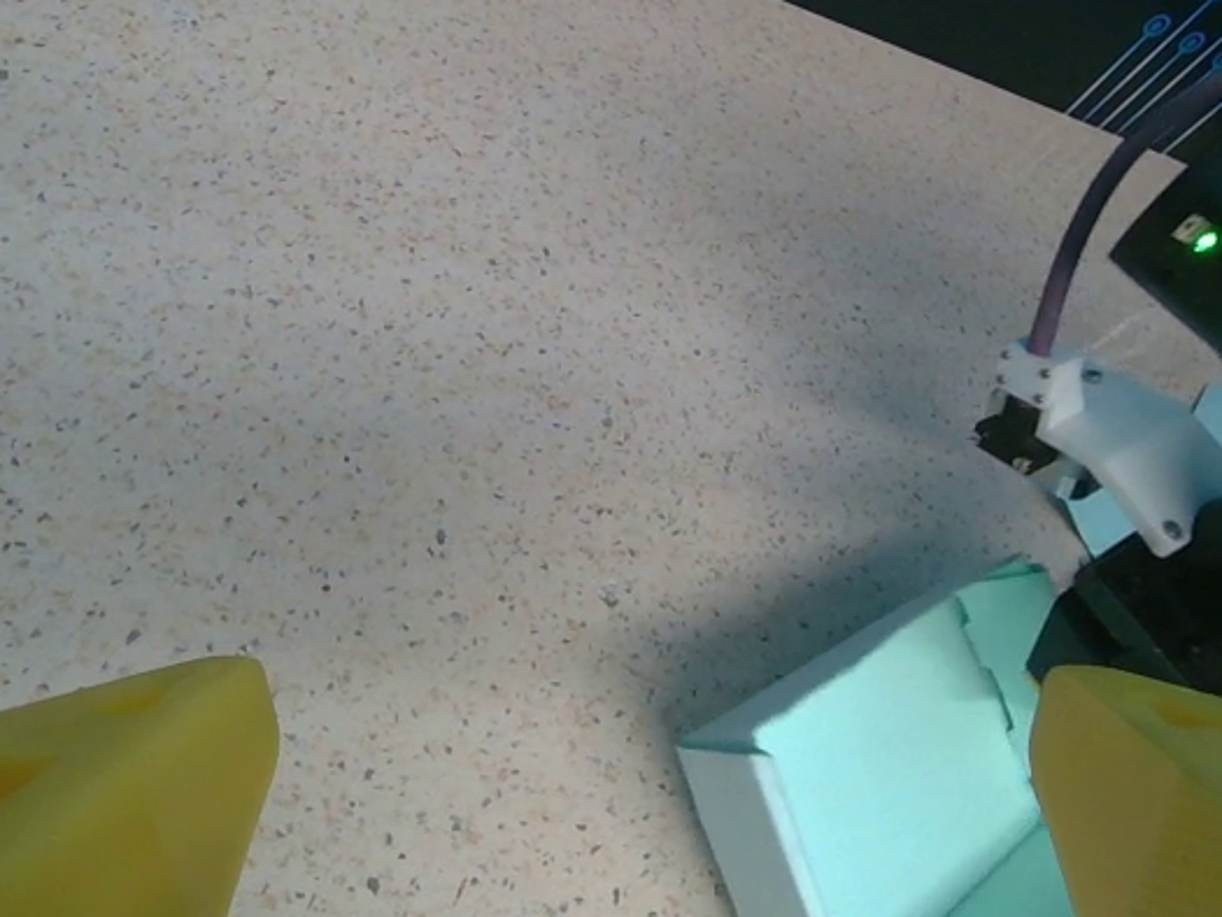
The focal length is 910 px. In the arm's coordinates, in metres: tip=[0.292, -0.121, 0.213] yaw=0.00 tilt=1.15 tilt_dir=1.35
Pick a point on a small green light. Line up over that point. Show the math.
Small green light: pixel (1202, 240)
Going straight down, the gripper lands at: (320, 894)
Offset right in the picture ≈ 0.147 m
Offset up in the picture ≈ 0.129 m
Picture right, in the arm's axes = (cos(yaw), sin(yaw)) = (cos(0.00), sin(0.00)) = (1.000, 0.000)
Picture up, in the arm's axes = (-sin(yaw), cos(yaw)) = (0.000, 1.000)
Move = offset right × picture right + offset up × picture up = 0.147 × (1.000, 0.000) + 0.129 × (0.000, 1.000) = (0.147, 0.129) m
Target = tip + move = (0.292, -0.121) + (0.147, 0.129) = (0.439, 0.008) m
Length of the move = √(0.147² + 0.129²) = 0.196 m
Lined up already (within 0.02 m)? 0.196 ≥ 0.02, so no
